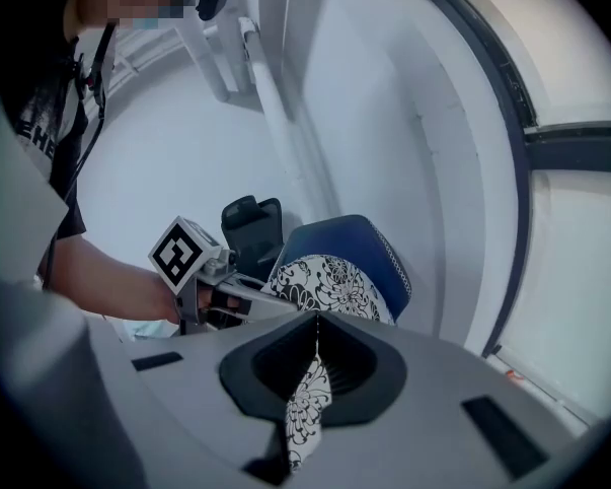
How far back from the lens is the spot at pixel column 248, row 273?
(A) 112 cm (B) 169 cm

A

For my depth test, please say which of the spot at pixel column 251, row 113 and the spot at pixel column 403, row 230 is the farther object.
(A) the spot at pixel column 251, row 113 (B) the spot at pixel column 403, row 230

A

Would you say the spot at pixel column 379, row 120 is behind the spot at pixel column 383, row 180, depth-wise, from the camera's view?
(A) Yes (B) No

B

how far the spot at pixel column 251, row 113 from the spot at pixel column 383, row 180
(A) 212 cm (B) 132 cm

B

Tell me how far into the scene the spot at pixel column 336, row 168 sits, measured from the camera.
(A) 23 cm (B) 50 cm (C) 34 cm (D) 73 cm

D

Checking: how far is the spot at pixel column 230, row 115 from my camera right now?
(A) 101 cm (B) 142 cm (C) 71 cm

A

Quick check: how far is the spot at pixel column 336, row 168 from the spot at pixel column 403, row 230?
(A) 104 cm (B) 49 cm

B

